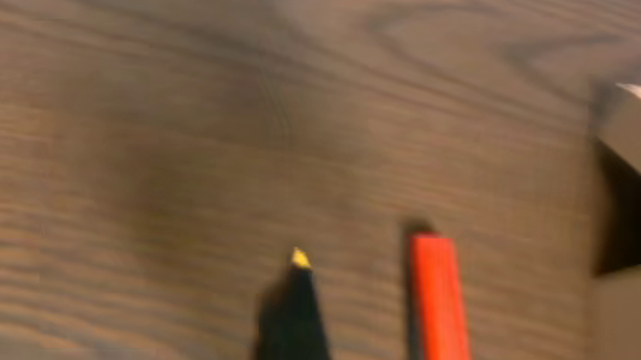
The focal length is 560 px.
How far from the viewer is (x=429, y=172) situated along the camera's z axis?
39.3cm

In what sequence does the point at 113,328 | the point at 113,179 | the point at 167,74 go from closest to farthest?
1. the point at 113,328
2. the point at 113,179
3. the point at 167,74

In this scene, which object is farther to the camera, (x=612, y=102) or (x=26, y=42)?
(x=612, y=102)

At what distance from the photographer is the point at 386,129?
39.7cm

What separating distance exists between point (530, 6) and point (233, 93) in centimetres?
25.3

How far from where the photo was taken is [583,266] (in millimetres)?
397

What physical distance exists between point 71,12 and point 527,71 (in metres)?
0.33

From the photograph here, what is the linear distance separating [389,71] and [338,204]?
11.1 cm

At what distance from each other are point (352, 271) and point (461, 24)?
0.22m

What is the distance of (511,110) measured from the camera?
0.43 meters

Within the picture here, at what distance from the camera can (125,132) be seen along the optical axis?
0.35 m

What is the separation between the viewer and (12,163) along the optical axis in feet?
1.06

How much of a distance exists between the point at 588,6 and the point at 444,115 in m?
0.17

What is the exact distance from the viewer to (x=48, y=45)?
35.7cm

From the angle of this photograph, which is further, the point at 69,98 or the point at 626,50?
the point at 626,50

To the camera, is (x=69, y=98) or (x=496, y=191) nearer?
(x=69, y=98)

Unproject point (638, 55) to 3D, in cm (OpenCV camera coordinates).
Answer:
(25.1, -9.8, 47.7)

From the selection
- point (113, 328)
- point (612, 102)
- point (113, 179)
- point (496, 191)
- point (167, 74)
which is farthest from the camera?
point (612, 102)

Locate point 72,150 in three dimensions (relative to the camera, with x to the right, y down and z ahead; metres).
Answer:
(-0.156, -0.019, 0.337)

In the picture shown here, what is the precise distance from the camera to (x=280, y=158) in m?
0.37

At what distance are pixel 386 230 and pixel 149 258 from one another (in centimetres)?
15.3

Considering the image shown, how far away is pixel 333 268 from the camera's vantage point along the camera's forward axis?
13.87 inches

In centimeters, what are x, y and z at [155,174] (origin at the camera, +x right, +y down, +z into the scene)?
(-10.5, -0.4, 34.5)
